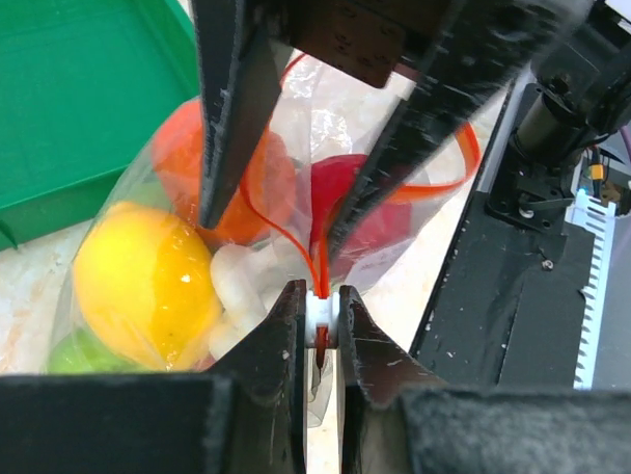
### For this image, is the camera closer to point (545, 361) or not, when compared with point (539, 130)?
yep

### Compare point (337, 305) with point (19, 260): which one is closer to the camera?
point (337, 305)

### In terms of distance from the camera, does point (605, 277) exceed point (363, 72)?
yep

